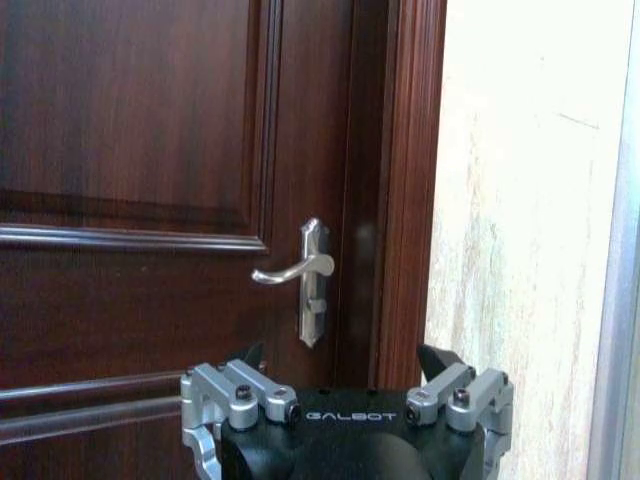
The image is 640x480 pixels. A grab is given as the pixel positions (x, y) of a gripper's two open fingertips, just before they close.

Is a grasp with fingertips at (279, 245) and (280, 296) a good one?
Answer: Yes

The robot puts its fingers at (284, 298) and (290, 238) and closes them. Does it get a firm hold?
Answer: Yes

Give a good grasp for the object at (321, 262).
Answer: [[288, 251], [289, 283]]

